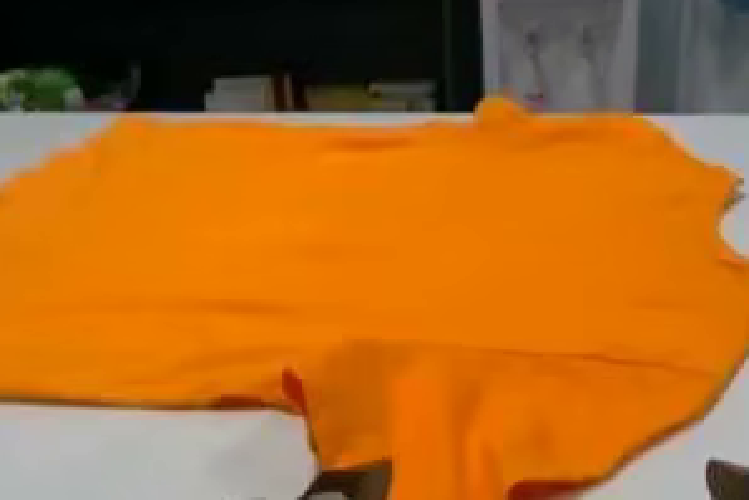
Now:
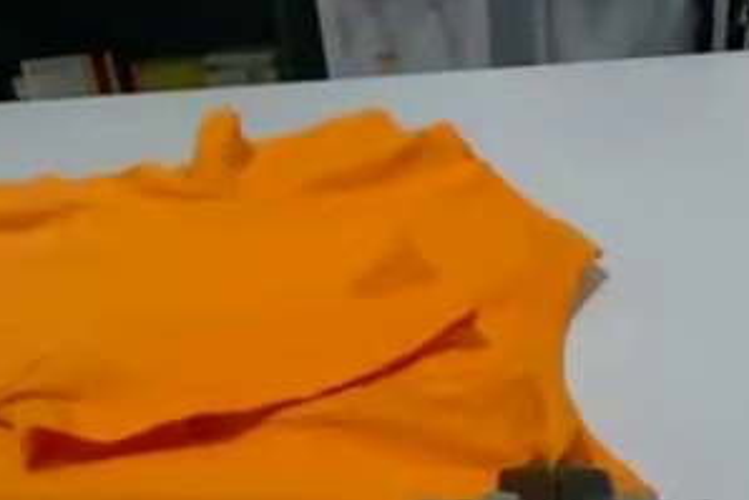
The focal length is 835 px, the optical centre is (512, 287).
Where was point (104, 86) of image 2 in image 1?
[280, 105]
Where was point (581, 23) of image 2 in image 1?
[716, 79]
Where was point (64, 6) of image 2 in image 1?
[254, 34]
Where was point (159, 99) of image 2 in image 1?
[402, 119]
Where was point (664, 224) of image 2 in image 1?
out of view
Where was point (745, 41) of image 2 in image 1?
out of view
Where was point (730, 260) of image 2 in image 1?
out of view
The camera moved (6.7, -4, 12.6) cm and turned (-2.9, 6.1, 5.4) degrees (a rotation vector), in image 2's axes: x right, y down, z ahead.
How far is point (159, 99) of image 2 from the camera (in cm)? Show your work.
In image 1: (402, 119)
Lens distortion: small
With the camera's turn undone = (402, 119) rotated by (2.9, -6.1, -5.4) degrees = (290, 86)
Disparity in x = 290 - 159 = 131 px
Pixels from centre = 290 - 512 = -222 px
Depth = (focal length * move right - pixels from centre * move ahead) / disparity = (835 * 6.7 - (-222) * 12.6) / 131 = (5594.5 - (-2797.2)) / 131 = 8391.7 / 131 = 64.1 cm
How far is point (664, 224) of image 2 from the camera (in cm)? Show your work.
In image 1: out of view, so can't triangulate
Depth by eye ≈ 39.9 cm
